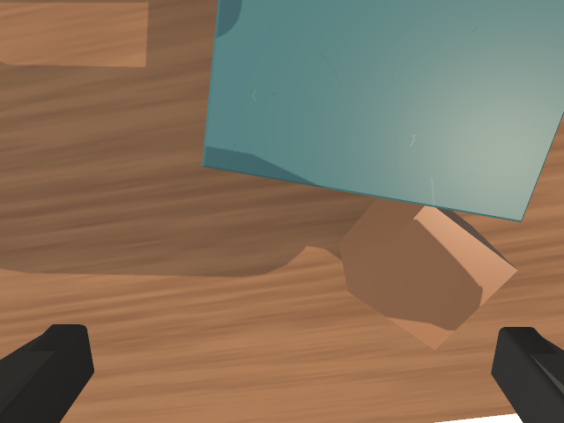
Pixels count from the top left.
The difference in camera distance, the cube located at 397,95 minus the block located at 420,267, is -41 millimetres.
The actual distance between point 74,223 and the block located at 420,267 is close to 116 millimetres.
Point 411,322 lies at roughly 114 millimetres from the camera.
